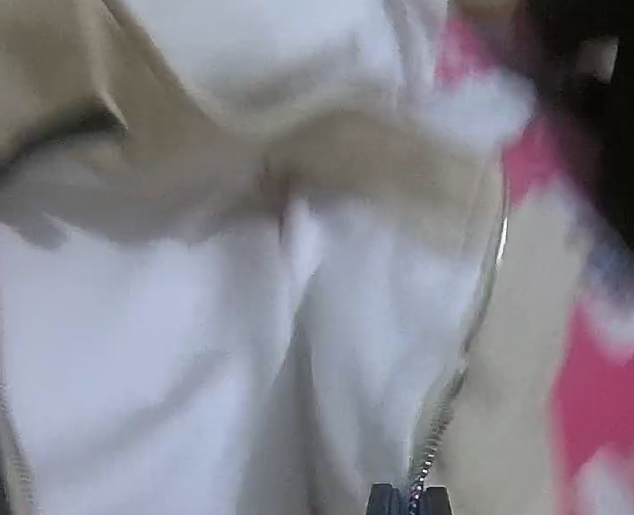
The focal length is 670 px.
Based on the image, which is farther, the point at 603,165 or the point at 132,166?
the point at 603,165

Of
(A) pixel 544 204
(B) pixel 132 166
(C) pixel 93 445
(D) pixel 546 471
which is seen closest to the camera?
(C) pixel 93 445

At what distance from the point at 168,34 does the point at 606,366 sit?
0.46 m

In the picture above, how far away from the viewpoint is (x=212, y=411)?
25.4cm

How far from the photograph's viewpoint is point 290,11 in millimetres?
319

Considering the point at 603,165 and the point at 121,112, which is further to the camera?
the point at 603,165

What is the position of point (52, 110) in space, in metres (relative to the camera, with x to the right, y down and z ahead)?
(-0.102, -0.058, 0.239)

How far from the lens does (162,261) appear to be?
0.966 feet

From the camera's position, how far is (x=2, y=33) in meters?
0.21

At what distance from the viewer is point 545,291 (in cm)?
49.0

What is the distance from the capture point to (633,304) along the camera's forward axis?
68.6 centimetres

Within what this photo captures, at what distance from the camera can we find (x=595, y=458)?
17.24 inches

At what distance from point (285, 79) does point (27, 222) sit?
0.463 feet

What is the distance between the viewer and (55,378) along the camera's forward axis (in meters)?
0.23

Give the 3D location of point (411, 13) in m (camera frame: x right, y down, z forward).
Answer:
(0.059, -0.165, 0.427)

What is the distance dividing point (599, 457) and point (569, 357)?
89 mm

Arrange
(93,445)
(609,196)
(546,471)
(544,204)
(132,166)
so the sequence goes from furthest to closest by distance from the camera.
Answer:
(609,196)
(544,204)
(546,471)
(132,166)
(93,445)

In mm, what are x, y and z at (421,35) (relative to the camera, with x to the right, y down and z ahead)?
(68, -155, 444)

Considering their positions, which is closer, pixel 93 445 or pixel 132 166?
pixel 93 445

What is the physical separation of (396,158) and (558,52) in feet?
1.98

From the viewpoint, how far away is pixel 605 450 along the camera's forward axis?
1.488ft

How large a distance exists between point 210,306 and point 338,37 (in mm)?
156

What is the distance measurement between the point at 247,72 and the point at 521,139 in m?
0.53
